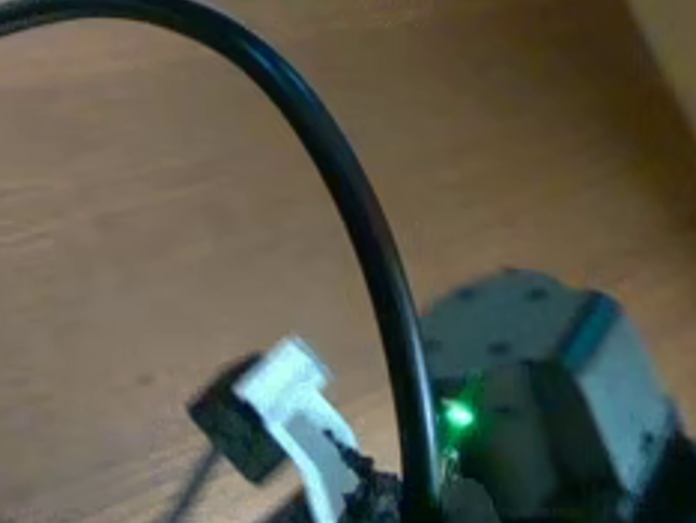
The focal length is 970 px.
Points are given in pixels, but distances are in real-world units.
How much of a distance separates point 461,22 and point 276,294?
1.108ft

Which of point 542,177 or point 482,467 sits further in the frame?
point 542,177

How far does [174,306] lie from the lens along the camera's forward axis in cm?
61.8

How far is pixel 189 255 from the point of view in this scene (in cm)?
63.6

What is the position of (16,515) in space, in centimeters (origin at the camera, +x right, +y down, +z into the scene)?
(-17.1, 13.1, 53.4)

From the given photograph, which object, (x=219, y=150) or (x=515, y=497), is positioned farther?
(x=219, y=150)

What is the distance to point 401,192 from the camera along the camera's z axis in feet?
2.455

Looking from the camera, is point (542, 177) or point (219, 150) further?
point (542, 177)

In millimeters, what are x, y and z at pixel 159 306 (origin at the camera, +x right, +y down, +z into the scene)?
(-114, 26, 613)

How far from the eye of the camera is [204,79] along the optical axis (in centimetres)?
68.4

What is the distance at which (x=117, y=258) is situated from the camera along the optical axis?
0.609 meters

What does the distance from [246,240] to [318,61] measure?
6.71 inches

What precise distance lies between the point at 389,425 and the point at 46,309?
239 millimetres

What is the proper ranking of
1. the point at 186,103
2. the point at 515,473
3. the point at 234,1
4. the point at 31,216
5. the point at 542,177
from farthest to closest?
1. the point at 542,177
2. the point at 234,1
3. the point at 186,103
4. the point at 31,216
5. the point at 515,473

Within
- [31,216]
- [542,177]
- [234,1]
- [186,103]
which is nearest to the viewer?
[31,216]

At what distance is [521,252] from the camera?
2.612 ft

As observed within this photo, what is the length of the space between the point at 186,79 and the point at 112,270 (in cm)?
15.3

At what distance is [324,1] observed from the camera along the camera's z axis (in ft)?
2.524

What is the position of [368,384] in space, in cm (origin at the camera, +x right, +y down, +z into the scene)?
(1.6, 8.3, 67.6)

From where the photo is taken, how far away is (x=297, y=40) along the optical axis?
743 millimetres

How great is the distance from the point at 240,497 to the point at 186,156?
0.729ft

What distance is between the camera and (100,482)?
0.561 m

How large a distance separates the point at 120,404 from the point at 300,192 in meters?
0.200
